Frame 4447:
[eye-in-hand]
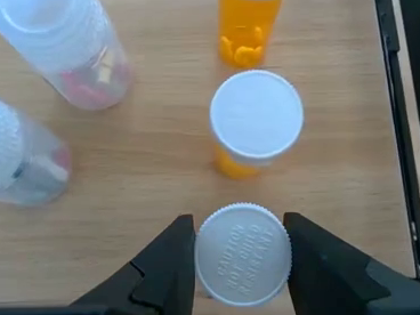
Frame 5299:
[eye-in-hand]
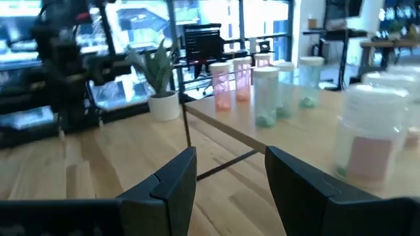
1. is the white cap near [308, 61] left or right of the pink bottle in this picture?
right
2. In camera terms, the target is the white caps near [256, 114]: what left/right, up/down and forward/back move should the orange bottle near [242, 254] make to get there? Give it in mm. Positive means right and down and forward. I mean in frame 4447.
+5, -36, +10
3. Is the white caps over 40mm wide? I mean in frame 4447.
No
